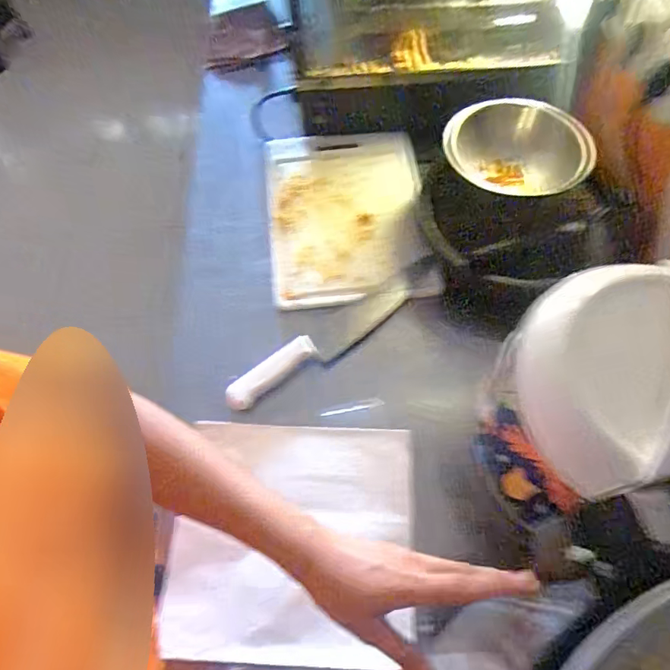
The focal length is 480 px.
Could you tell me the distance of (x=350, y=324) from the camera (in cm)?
66.6

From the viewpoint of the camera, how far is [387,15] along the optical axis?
0.756 metres

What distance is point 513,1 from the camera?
0.687 m

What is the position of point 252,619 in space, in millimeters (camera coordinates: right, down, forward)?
(-88, 303, 509)

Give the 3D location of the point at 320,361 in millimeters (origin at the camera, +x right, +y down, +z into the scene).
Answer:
(-20, 35, 647)

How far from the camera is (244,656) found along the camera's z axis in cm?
49.2

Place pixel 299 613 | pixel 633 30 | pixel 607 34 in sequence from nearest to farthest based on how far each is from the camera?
pixel 299 613
pixel 633 30
pixel 607 34

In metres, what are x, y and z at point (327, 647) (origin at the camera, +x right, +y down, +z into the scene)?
(-0.007, 0.319, 0.488)

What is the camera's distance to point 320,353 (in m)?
0.650

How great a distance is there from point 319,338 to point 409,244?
0.651 feet

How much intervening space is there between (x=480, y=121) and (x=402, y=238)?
20.0 cm

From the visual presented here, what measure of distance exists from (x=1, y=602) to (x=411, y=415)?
1.621 ft

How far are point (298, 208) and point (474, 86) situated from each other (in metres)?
0.353

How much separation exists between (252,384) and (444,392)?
250mm

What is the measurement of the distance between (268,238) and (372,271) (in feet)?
0.586

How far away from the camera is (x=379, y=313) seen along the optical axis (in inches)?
26.60

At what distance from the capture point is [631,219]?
59.5 cm

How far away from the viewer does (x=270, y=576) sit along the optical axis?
0.530 meters

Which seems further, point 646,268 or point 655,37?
point 655,37

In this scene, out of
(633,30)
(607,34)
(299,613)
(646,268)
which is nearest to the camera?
(646,268)

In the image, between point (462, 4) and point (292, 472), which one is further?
point (462, 4)

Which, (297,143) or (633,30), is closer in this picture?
(633,30)

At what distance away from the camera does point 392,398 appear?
2.034ft
